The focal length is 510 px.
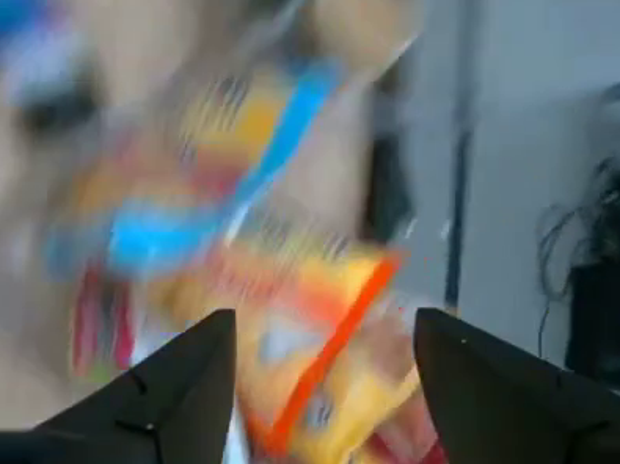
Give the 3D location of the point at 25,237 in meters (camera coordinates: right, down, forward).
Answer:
(-0.155, 0.003, 0.265)

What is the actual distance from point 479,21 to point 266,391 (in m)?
1.98

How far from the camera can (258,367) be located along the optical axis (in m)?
0.25

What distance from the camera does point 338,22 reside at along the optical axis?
0.846 ft

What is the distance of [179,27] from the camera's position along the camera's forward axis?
1.065 feet

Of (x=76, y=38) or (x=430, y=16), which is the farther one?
(x=430, y=16)

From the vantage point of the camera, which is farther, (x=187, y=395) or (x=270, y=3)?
(x=270, y=3)

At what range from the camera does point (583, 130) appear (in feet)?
7.65

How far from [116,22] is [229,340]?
0.28 metres

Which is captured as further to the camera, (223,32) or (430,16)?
(430,16)

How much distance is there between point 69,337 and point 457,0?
1910mm

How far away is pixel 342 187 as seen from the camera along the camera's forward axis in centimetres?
40.4

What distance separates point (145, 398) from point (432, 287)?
1.69 metres

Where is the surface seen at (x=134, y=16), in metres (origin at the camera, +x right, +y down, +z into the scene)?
(-0.109, -0.133, 0.307)

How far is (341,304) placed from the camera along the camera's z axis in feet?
0.89

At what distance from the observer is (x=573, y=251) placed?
2221mm

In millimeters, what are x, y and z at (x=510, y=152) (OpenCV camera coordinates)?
(761, -301, 1994)

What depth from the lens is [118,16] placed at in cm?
30.1

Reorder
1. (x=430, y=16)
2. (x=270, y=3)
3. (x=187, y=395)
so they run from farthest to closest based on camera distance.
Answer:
(x=430, y=16)
(x=270, y=3)
(x=187, y=395)

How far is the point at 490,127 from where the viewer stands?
1926 millimetres

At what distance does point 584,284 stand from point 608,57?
1.12m

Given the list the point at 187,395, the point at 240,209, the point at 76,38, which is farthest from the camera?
the point at 76,38

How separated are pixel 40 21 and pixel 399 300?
0.23m
